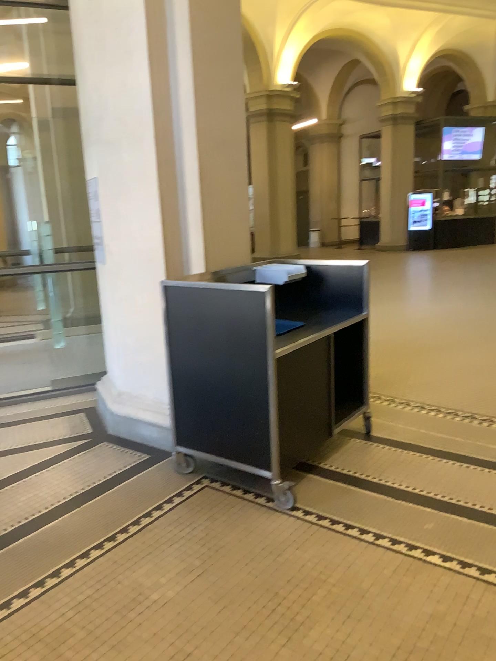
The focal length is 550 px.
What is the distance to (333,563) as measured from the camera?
8.04ft

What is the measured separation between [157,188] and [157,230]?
0.85ft

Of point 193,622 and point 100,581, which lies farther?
point 100,581

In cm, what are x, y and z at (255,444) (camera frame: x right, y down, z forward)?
(5, 65, 295)

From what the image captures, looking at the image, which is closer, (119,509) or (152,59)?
(119,509)

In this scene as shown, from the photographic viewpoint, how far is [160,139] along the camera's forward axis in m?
3.46

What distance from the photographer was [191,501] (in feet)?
9.90

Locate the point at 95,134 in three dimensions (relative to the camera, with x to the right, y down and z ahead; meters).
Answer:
(-1.01, -1.26, 3.67)

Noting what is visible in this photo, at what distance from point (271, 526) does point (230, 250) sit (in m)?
1.88

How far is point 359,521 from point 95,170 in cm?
276

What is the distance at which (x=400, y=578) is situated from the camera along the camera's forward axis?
2324 millimetres

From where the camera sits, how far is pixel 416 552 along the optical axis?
2486 mm

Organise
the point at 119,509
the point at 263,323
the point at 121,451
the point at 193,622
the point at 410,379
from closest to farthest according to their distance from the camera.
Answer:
1. the point at 193,622
2. the point at 263,323
3. the point at 119,509
4. the point at 121,451
5. the point at 410,379

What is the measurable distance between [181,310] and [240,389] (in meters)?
0.55

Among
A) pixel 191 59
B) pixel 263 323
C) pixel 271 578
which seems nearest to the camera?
pixel 271 578

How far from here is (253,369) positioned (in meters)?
2.86

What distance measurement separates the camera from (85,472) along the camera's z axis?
340 centimetres

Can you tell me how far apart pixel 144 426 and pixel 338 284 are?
1665mm

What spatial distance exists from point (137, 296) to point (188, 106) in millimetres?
1276

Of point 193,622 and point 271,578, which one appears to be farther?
point 271,578

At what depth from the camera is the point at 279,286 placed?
381 cm

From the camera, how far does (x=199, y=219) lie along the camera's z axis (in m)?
3.56

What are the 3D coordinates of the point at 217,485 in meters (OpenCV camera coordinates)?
(-0.17, 0.93, 3.16)
